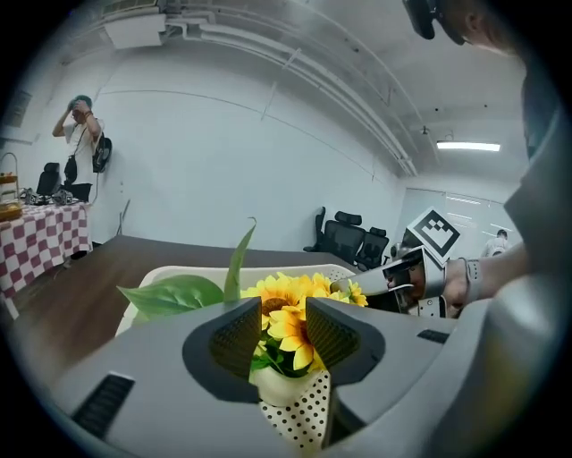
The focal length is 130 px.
**Compare the depth of the surface at [226, 194] and the surface at [254, 243]. Which is farther?**
the surface at [254, 243]

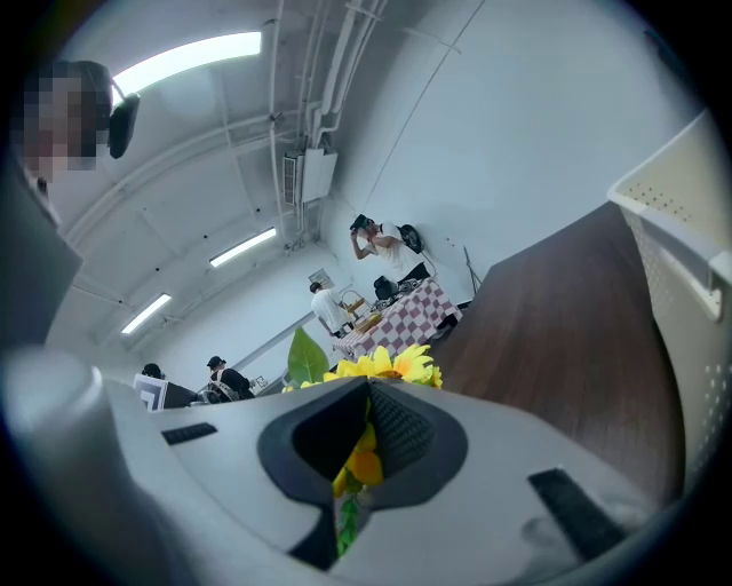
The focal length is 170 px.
**Compare the depth of the surface at [403, 172] and the surface at [373, 219]. Which is farther?**
the surface at [373, 219]

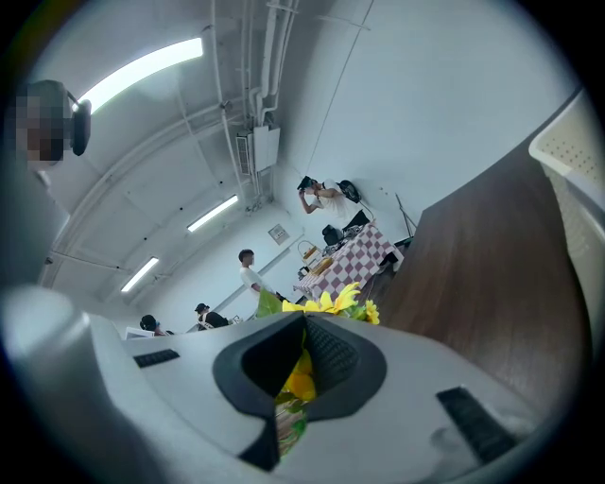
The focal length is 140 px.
**Compare the depth of the surface at [349, 237] and the surface at [267, 182]. Which is farther?**
the surface at [267, 182]

